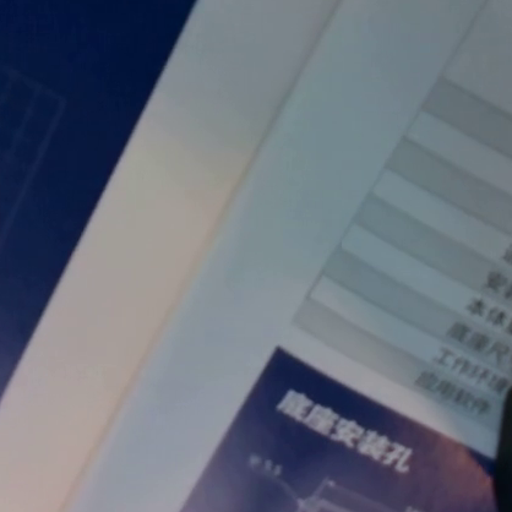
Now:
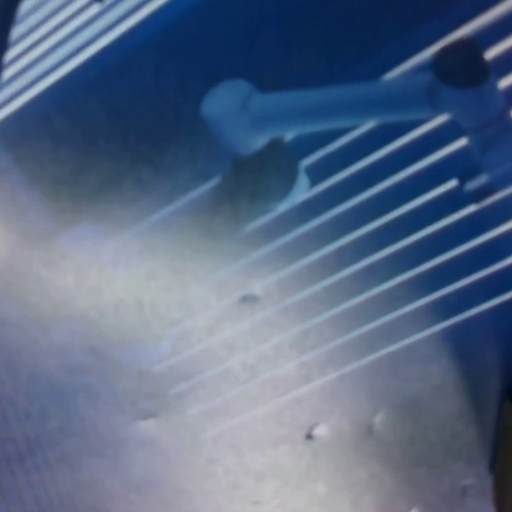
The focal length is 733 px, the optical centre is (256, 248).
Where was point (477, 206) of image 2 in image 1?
out of view
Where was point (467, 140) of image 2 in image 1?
out of view
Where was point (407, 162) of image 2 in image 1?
out of view
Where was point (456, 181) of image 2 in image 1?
out of view
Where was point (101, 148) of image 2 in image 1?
out of view
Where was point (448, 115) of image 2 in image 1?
out of view
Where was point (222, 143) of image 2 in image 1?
out of view
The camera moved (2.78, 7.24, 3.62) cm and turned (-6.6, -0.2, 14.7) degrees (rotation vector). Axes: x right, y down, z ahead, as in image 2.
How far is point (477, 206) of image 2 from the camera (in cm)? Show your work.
Match in image 1: out of view, so can't triangulate
Depth ≈ 9.3 cm
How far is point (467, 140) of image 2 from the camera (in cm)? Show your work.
Match in image 1: out of view, so can't triangulate
Depth ≈ 9.0 cm
